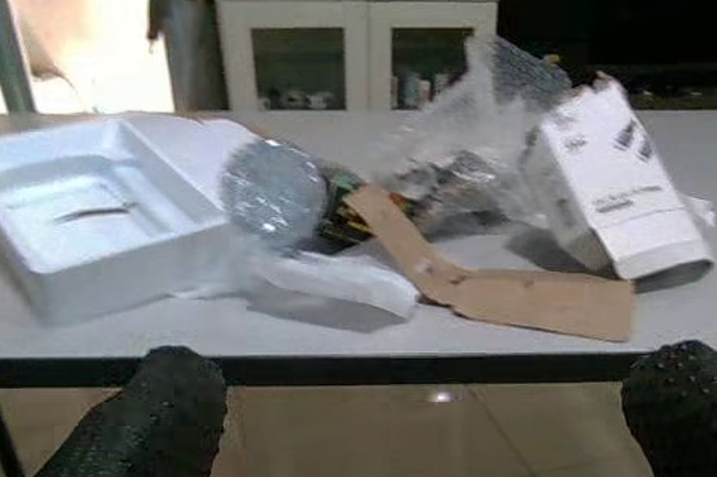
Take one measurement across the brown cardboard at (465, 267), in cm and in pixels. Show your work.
Real size ≈ 13.3 cm
Edge pixels: (374, 233), (630, 331)
Size in the image = √((630 - 374)² + (331 - 233)²) = 274 px
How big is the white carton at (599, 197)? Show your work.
Real size ≈ 10.5 cm
Edge pixels: (552, 112), (643, 276)
Size in the image = √((643 - 552)² + (276 - 112)²) = 188 px
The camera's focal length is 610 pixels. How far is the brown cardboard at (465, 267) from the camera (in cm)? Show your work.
Distance = focal length · real size / size in the image = 610 · 13.3 / 274 = 29.6 cm
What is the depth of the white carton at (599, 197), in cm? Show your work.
Distance = focal length · real size / size in the image = 610 · 10.5 / 188 = 34.1 cm
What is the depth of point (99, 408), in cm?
7.5
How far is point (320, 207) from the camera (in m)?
0.322
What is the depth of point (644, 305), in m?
0.307
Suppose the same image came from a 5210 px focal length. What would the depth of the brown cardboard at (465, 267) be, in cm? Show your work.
Distance = focal length · real size / size in the image = 5210 · 13.3 / 274 = 252.9 cm
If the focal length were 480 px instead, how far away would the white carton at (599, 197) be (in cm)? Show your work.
Distance = focal length · real size / size in the image = 480 · 10.5 / 188 = 26.8 cm
